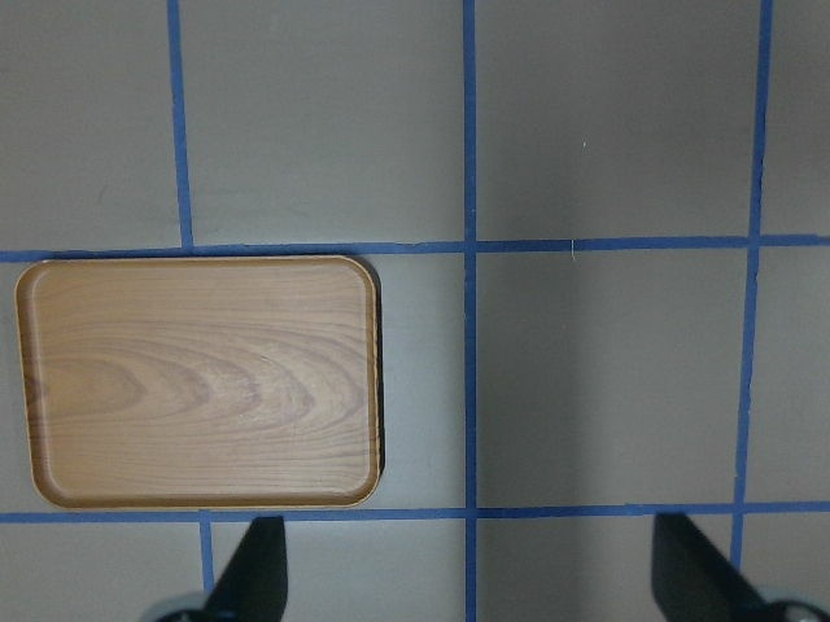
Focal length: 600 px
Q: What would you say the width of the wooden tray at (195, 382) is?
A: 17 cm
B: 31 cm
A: B
